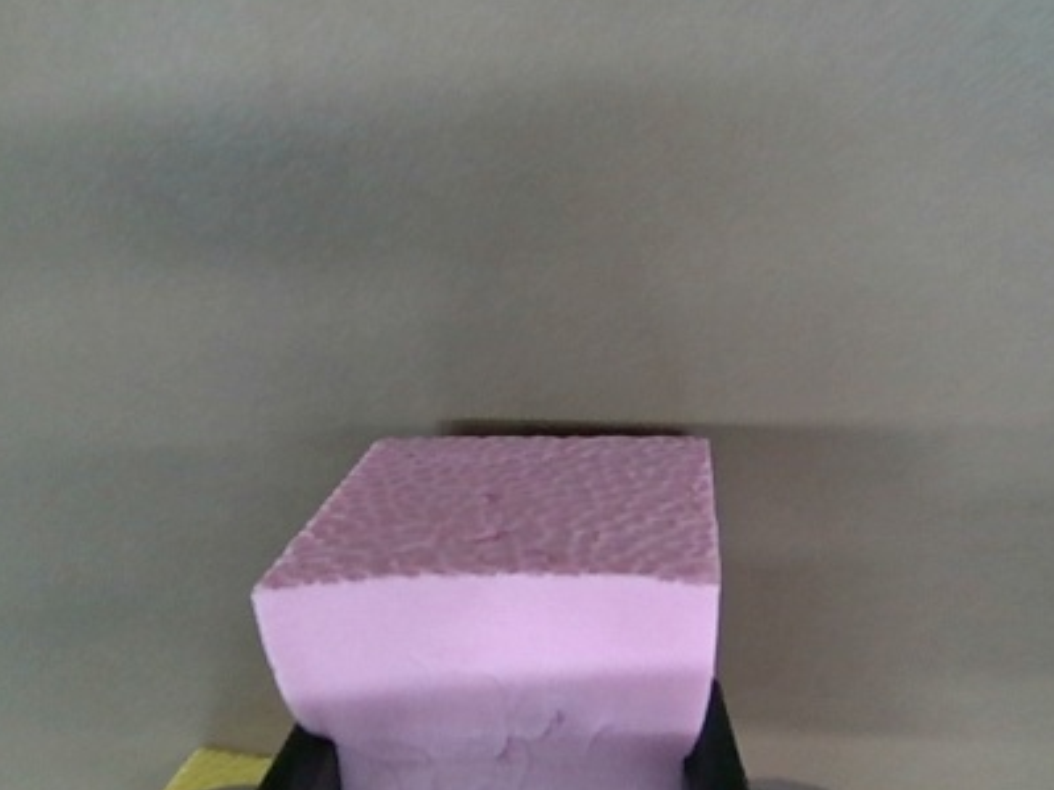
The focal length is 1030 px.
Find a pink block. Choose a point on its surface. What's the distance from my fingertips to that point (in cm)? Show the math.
Where the fingertips would meet: at (517, 727), depth ≈ 16.4 cm
Pink block: at (492, 614), depth ≈ 12.5 cm
Ahead = object depth − fingertip depth = 12.5 − 16.4 = -3.9 cm
Right of the fingertips ≈ 0.0 cm
Down from the fingertips ≈ -2.8 cm
Straight-line distance = √(ahead² + right² + down²) = √((-3.9)² + 0.0² + (-2.8)²) = 4.8 cm
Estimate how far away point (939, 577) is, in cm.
18.8
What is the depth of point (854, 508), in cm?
18.7
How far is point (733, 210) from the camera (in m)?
0.176
